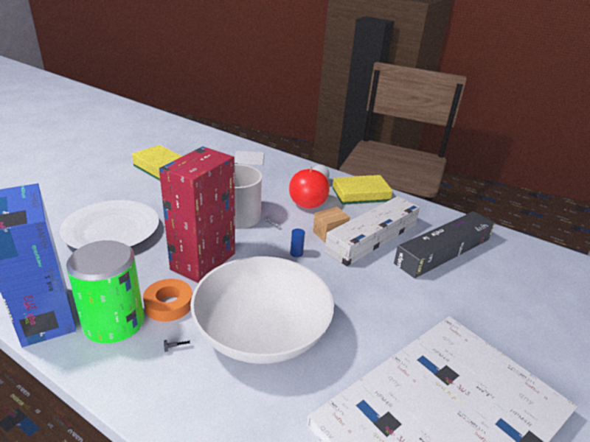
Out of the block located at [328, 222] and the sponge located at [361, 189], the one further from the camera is the sponge.
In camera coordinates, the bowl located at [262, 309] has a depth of 24.5 inches.
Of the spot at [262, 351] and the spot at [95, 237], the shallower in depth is the spot at [262, 351].
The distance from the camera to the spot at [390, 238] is 30.9 inches.
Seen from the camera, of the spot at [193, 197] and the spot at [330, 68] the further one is the spot at [330, 68].
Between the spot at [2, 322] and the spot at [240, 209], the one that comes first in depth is the spot at [2, 322].
